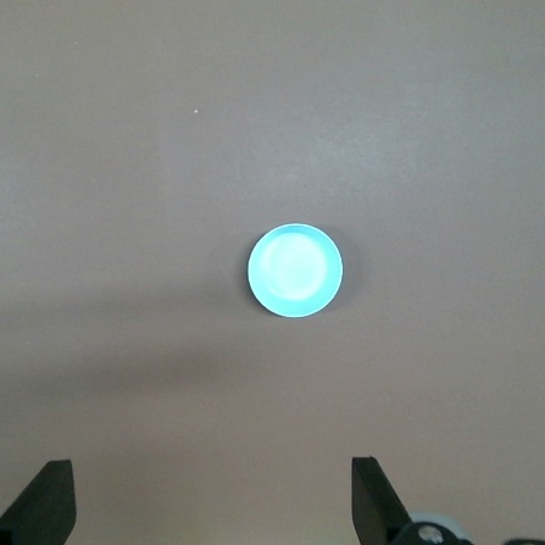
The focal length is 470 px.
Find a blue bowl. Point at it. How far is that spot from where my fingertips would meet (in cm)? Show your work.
Where the fingertips would meet: at (213, 466), depth ≈ 16.4 cm
Blue bowl: at (294, 268), depth ≈ 63.3 cm
Ahead = object depth − fingertip depth = 63.3 − 16.4 = 46.9 cm
Right of the fingertips ≈ 7.8 cm
Down from the fingertips ≈ -9.4 cm
Total distance = √(ahead² + right² + down²) = √(46.9² + 7.8² + (-9.4)²) = 48.5 cm
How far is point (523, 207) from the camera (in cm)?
61.7
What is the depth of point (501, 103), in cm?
59.5
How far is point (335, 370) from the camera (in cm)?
66.4
